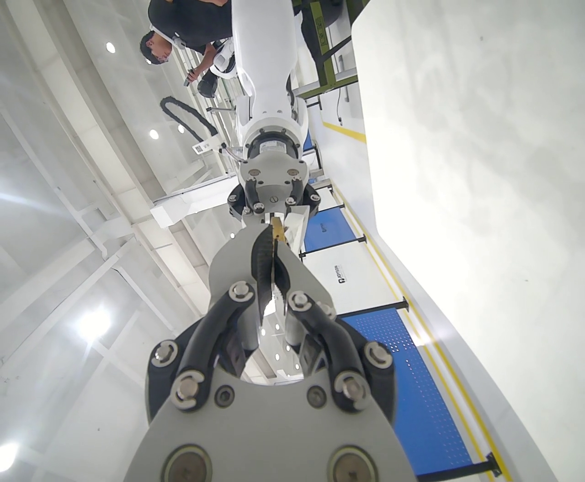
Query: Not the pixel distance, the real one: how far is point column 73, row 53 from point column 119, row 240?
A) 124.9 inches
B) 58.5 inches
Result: A
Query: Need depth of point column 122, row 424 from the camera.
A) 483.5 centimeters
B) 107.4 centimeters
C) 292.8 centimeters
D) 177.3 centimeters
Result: C
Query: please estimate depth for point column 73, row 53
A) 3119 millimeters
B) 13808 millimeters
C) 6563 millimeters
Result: A
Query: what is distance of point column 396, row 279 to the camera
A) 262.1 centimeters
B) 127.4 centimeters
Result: A
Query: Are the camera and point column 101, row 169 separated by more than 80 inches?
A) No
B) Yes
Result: B
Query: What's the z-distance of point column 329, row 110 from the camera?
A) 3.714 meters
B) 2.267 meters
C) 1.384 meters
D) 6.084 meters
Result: A
